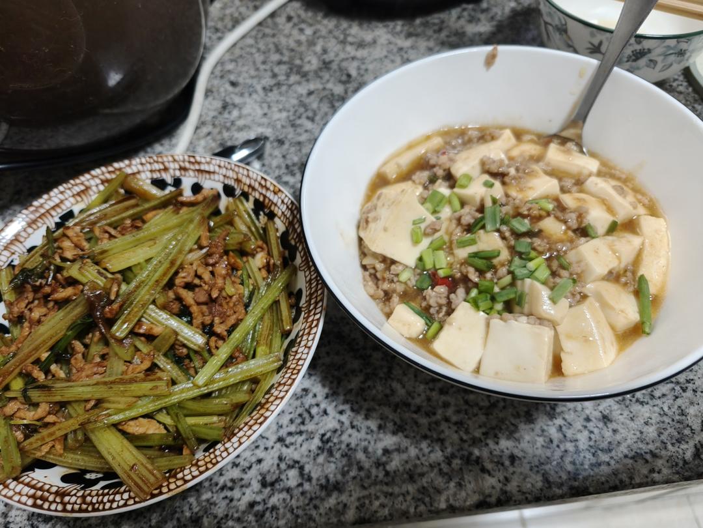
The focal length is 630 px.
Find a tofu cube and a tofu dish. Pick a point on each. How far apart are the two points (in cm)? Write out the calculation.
Tofu cube: pixel (394, 222), depth ≈ 32.9 cm
Tofu dish: pixel (512, 253), depth ≈ 33.0 cm
Offset in the image plane ≈ 6.5 cm
Depth offset = 33.0 - 32.9 = 0.1 cm
Total distance = √(offset in the image plane² + depth offset²) = √(6.5² + 0.1²) = 6.5 cm
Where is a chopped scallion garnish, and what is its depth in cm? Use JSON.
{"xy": [644, 304], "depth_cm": 31.2}
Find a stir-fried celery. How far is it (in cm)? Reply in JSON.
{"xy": [94, 388], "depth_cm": 29.7}
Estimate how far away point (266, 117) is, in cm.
44.7
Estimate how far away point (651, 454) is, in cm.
31.6
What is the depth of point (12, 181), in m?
0.418
